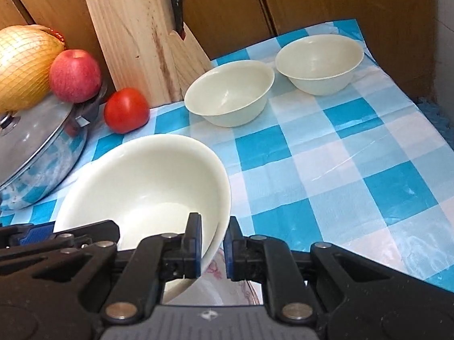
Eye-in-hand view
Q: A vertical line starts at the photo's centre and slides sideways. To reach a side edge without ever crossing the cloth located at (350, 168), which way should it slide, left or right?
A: Left.
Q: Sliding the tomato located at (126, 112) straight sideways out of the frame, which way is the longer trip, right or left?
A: Right.
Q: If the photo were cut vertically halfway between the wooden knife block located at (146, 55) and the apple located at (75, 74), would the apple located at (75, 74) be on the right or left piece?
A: Left.
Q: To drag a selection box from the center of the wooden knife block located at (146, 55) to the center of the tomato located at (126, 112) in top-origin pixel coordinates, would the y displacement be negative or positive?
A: Positive.
